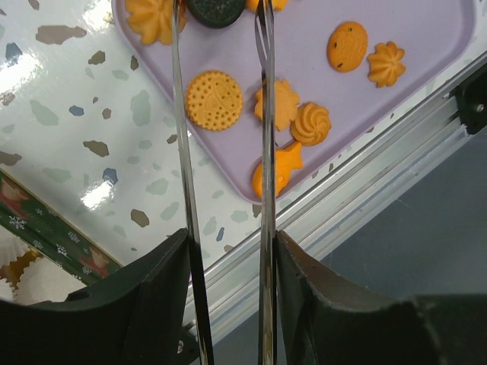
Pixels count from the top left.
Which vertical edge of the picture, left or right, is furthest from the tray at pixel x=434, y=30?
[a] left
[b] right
a
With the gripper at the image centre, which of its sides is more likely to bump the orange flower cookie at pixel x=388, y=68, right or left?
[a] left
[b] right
b
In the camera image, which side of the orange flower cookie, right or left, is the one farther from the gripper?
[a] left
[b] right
b
